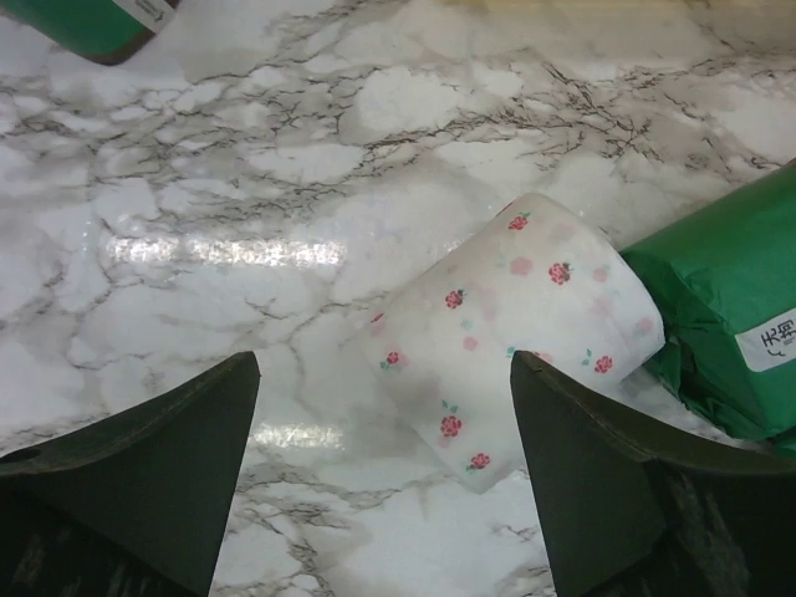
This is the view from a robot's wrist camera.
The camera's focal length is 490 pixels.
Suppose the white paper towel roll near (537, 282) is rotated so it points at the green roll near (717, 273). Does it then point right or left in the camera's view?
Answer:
Right.
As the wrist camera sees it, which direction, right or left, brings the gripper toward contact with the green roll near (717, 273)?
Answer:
Right.
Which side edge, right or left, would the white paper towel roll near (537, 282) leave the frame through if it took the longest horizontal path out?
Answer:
Left.
